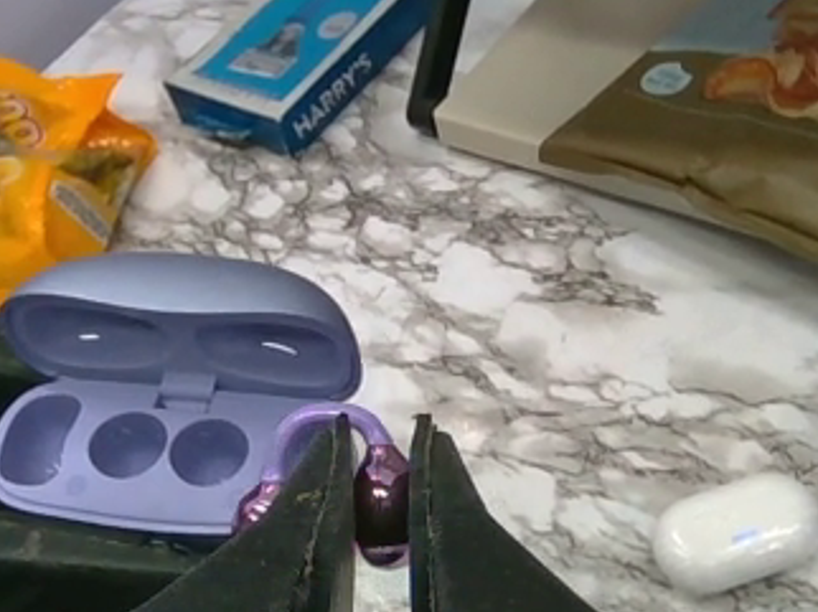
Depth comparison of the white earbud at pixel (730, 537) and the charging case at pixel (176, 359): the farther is the white earbud.
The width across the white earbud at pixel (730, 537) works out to 3.7 centimetres.
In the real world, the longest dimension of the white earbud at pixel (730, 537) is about 6.6 centimetres.
